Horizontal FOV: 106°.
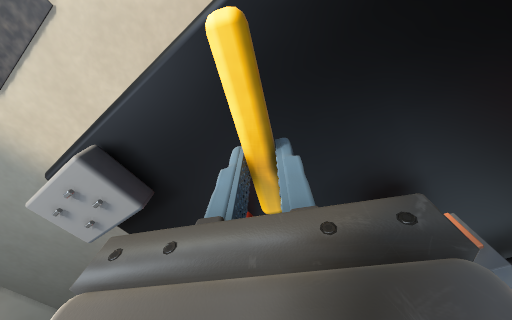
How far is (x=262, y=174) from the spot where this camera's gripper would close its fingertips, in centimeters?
2.2

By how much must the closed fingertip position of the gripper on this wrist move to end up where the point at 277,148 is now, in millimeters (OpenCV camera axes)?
(9, -3, -20)

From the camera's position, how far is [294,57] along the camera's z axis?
25.5 cm

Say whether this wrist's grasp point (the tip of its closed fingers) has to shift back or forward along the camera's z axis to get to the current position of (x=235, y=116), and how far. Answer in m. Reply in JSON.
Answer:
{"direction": "back", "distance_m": 0.035}

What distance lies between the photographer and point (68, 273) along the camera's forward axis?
88.85 inches

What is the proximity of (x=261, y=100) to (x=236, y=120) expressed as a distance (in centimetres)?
1.9

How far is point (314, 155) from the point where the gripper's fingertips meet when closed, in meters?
0.20

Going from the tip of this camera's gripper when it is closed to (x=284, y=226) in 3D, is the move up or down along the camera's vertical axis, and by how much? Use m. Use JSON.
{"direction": "down", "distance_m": 0.026}

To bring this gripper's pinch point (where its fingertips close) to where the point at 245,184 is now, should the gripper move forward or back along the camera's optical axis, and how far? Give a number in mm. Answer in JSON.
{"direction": "back", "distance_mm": 27}

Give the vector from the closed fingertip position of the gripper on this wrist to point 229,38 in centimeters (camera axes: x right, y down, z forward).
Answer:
(-1.8, -5.4, -5.7)

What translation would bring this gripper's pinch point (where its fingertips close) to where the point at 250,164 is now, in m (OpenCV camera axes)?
(-0.009, 0.008, -0.018)

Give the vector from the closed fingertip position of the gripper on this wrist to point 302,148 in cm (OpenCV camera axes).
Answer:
(7.2, -1.4, 17.0)

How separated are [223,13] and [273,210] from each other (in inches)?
5.04

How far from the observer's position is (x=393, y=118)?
0.29 meters

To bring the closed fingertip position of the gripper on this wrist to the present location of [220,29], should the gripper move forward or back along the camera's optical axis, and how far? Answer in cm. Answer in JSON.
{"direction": "back", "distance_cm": 5.9}

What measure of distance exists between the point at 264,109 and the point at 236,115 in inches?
0.67

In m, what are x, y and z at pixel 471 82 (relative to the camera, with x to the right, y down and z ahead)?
(0.290, -0.104, 0.263)

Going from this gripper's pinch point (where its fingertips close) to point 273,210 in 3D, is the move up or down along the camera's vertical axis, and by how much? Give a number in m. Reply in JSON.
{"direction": "down", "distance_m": 0.045}

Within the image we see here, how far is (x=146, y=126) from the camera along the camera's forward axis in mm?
313

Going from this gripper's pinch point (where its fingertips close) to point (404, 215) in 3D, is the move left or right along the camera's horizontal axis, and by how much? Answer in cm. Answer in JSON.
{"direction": "right", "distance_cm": 3.6}
